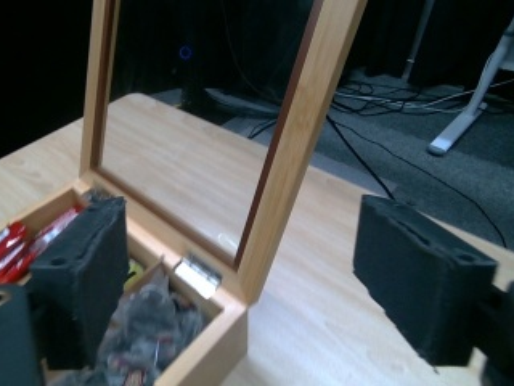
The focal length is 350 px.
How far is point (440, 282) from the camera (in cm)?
6.7
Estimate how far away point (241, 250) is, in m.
0.243
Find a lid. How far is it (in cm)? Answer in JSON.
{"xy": [216, 182], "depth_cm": 29.5}
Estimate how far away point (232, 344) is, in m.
0.254
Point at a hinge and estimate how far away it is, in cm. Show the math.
Pixel: (193, 271)
Endpoints: (182, 261), (216, 289)
Span in the image = √((216 - 182)² + (289 - 261)²) = 44 px
True span ≈ 3.5 cm
Distance = focal length × true span / span in the image = 350 × 3.5 / 44 = 27.8 cm
